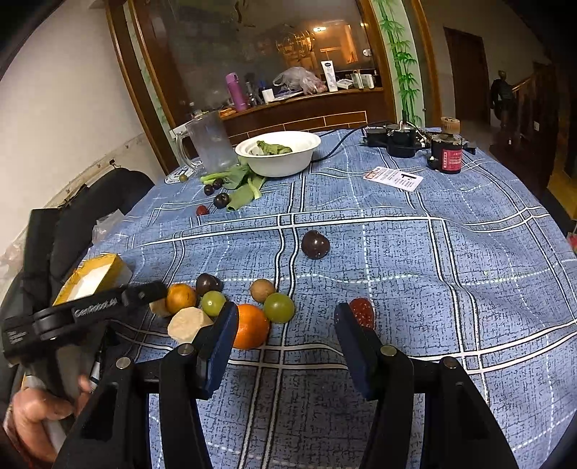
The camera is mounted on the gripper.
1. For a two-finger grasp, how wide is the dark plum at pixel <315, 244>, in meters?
0.029 meters
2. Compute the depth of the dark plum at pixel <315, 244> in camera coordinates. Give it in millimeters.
208 millimeters
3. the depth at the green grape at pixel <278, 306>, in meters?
0.162 meters
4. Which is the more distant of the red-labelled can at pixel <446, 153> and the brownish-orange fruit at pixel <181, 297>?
the red-labelled can
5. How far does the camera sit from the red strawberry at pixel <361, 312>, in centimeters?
14.4 centimeters
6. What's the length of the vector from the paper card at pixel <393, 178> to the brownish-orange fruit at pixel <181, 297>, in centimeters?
31.9 centimeters
